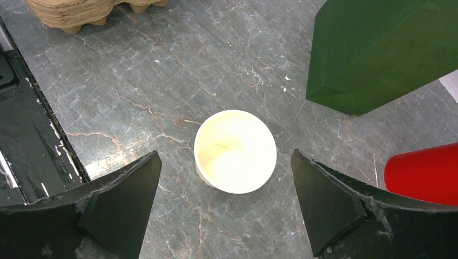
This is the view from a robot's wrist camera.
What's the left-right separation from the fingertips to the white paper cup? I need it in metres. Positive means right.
0.011
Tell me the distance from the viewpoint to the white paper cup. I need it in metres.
0.327
